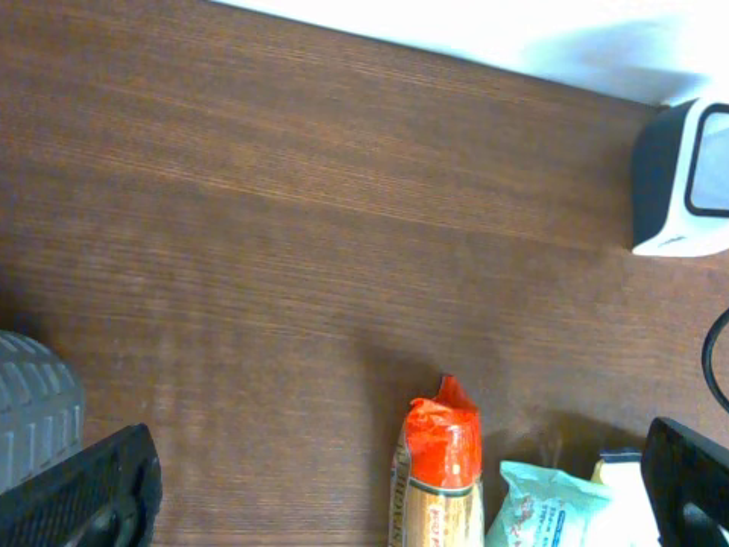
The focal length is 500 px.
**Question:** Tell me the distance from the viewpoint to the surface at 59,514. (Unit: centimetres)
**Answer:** 7.6 cm

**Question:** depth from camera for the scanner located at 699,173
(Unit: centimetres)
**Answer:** 36.5 cm

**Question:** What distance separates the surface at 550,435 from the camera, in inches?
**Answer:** 15.8 in

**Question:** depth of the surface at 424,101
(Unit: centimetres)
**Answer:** 42.2 cm

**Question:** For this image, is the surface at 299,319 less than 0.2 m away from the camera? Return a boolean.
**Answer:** false

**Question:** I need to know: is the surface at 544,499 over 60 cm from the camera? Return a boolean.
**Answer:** false

